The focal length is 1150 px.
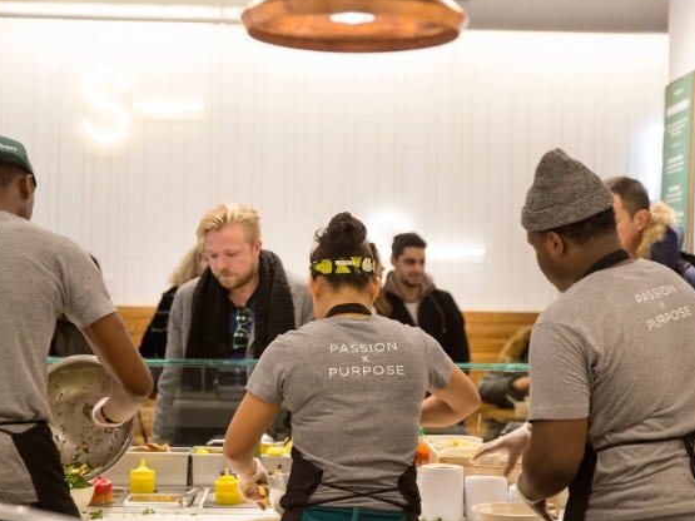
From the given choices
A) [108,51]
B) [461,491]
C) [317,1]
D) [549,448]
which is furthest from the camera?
[108,51]

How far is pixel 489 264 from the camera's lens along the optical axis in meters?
8.27

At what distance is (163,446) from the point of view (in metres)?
3.69

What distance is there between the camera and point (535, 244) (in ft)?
8.02

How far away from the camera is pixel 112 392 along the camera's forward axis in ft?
9.19

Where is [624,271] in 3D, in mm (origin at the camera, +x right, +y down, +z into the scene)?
(563, 22, 2347)

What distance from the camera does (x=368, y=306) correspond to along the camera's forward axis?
278 centimetres

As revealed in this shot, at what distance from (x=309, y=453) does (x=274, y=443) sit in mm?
1052

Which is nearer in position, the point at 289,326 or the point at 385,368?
the point at 385,368

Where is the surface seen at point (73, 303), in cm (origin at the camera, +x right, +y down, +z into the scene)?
(-62, 10, 261)

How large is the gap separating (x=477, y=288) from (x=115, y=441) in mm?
5095

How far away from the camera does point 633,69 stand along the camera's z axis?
323 inches

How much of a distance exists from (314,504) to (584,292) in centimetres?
79

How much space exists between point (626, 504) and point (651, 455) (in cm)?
11

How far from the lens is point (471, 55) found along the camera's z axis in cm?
820

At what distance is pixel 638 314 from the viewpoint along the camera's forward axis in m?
2.28

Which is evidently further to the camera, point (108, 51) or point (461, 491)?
point (108, 51)

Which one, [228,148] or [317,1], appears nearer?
[317,1]

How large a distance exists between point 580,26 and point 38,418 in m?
6.40

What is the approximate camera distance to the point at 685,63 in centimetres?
710

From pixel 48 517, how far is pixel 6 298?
1.10 m

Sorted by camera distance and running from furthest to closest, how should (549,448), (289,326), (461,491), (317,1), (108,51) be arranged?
(108,51) → (289,326) → (461,491) → (317,1) → (549,448)

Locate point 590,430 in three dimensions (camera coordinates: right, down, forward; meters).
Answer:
(0.49, 0.34, 2.32)
